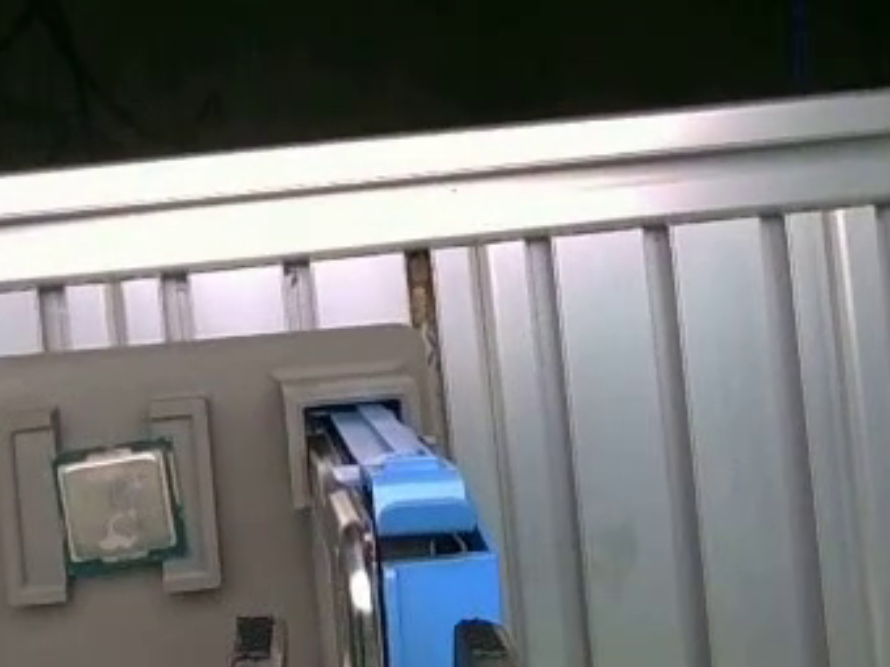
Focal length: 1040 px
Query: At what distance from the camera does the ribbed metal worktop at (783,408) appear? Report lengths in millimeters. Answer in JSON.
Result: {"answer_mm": 343}
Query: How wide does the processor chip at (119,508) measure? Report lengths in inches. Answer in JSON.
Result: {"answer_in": 1.4}
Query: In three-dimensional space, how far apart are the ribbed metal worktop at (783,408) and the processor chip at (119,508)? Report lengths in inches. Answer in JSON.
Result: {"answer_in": 8.6}
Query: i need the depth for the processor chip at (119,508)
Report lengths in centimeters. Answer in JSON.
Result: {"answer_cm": 31.4}
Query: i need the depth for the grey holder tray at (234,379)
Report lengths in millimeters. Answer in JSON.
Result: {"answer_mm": 329}
